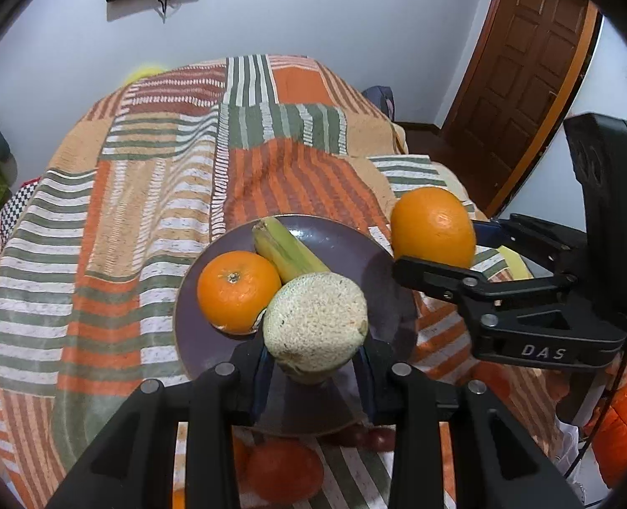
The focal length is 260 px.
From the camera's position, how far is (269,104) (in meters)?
0.39

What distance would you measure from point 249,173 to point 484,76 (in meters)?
2.07

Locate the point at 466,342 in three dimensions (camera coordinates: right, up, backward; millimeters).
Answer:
(146, -84, -203)

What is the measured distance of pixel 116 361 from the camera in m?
0.15

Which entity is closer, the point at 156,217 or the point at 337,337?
the point at 337,337

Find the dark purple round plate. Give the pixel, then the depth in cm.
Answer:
(338, 241), 24.0 cm

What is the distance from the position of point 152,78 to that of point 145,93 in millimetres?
83

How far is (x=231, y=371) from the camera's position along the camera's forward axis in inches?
2.89

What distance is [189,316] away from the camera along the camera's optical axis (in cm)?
18.0

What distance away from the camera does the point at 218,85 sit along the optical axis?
40.1 centimetres

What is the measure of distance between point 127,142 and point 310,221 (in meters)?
0.31

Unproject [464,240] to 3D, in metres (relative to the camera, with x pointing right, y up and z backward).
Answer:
(0.086, 0.008, -0.128)

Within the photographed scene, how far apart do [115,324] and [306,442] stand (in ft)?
0.62

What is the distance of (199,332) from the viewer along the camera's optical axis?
17.6 centimetres

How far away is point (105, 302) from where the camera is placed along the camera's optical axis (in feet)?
0.58

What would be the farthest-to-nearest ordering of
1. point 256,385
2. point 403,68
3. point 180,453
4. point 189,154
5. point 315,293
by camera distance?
1. point 403,68
2. point 189,154
3. point 180,453
4. point 315,293
5. point 256,385

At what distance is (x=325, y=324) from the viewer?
0.292 ft

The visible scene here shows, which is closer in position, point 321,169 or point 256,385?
point 256,385
